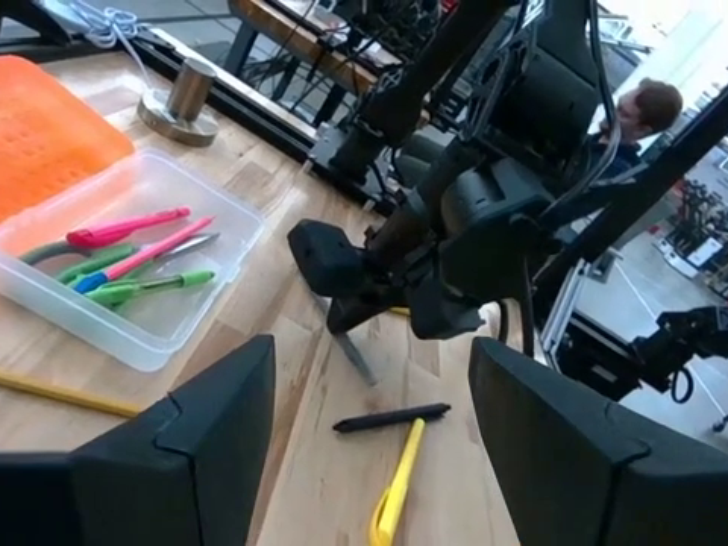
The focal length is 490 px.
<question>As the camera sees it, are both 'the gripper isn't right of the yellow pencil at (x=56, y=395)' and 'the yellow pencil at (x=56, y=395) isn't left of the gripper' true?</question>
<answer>no</answer>
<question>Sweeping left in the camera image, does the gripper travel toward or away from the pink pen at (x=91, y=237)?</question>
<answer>toward</answer>
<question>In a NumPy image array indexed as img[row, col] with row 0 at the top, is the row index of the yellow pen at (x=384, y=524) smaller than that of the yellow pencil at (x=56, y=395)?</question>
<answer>no</answer>
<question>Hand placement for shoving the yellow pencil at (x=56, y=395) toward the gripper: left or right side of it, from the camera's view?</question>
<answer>left</answer>
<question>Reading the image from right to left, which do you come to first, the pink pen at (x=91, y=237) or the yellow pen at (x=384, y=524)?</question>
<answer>the yellow pen</answer>
